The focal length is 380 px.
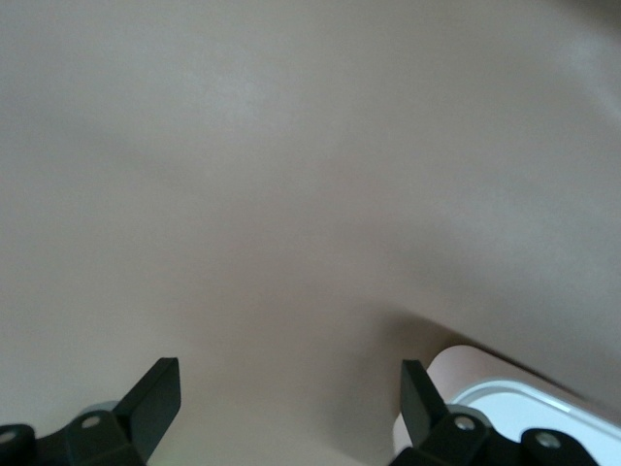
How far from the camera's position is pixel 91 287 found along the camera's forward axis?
56.1 centimetres

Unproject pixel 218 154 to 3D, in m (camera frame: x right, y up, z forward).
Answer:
(-0.130, 0.113, 0.515)

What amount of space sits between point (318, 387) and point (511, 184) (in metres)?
0.401

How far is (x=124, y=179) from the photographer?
528 millimetres

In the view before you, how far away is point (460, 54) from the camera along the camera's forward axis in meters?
0.476

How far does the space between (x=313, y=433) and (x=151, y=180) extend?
454 millimetres

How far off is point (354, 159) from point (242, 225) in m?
0.181

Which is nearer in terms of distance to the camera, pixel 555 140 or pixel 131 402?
pixel 131 402

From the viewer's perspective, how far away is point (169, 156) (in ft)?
1.703

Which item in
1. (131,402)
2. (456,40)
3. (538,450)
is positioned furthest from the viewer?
(456,40)

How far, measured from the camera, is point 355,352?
55.8 cm

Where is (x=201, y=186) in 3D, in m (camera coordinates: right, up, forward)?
(-0.157, 0.070, 0.525)

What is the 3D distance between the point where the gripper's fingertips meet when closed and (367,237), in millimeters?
376

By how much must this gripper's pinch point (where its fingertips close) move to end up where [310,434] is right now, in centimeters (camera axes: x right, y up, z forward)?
(0.5, -24.7, 42.3)

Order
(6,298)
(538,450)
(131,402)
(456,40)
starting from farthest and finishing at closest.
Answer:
(6,298)
(456,40)
(131,402)
(538,450)

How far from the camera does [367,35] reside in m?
0.477

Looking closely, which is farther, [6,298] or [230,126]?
[6,298]

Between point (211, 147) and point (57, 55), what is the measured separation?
237 millimetres

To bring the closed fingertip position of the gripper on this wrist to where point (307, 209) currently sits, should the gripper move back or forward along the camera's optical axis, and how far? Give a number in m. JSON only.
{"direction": "forward", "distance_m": 0.358}

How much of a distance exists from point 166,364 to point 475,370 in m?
0.396

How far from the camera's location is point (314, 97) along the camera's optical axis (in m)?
0.495

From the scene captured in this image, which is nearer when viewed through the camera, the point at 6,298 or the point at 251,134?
the point at 251,134

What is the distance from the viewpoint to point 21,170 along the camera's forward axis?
1.750 ft

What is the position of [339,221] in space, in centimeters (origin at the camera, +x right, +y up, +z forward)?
(3.5, 2.1, 52.3)

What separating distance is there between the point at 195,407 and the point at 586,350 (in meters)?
0.591

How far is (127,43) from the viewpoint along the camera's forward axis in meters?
0.494

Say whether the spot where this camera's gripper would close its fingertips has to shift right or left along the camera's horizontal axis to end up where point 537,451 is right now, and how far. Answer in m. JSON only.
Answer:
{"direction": "right", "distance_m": 0.065}
